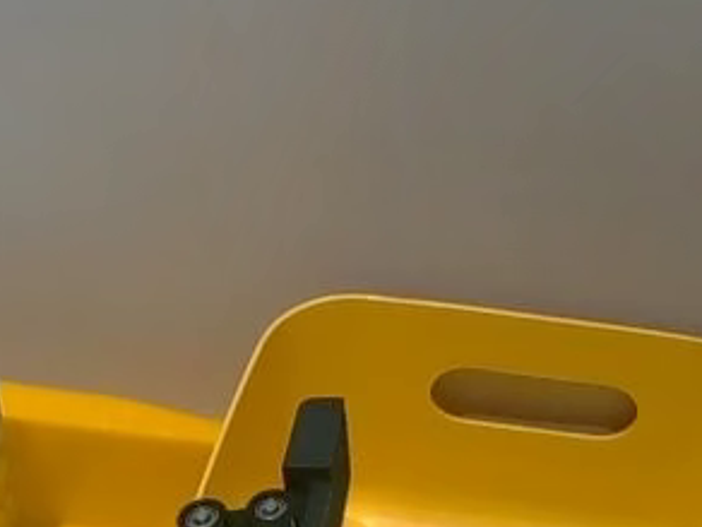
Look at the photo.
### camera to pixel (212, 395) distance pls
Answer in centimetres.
41.2 cm

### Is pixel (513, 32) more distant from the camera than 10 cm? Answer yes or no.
yes

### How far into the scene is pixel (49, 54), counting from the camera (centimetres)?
31.2 cm

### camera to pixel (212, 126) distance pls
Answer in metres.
0.319 m

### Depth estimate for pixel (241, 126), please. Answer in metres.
0.316 m

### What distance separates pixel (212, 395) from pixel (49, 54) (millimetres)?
162 mm

